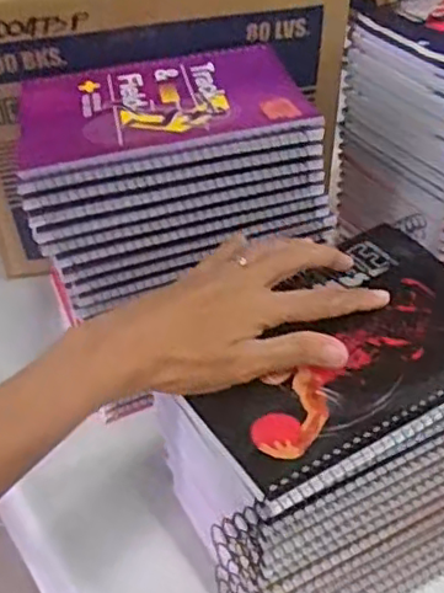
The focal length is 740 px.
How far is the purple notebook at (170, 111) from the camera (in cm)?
51.3
